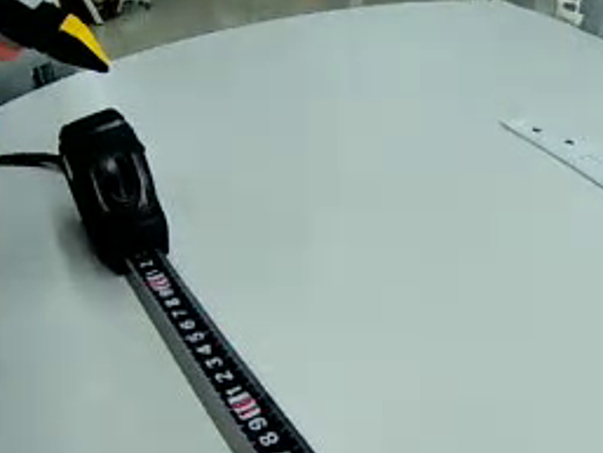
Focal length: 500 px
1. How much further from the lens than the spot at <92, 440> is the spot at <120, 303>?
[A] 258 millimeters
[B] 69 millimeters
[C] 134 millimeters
B
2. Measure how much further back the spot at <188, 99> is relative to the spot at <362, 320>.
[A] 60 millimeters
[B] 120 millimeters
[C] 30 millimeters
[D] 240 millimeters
D
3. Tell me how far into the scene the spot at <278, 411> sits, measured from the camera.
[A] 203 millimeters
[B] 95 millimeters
A
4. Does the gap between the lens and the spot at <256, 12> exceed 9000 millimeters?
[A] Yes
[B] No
B
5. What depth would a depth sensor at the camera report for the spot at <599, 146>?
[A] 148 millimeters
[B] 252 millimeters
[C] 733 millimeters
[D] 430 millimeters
D
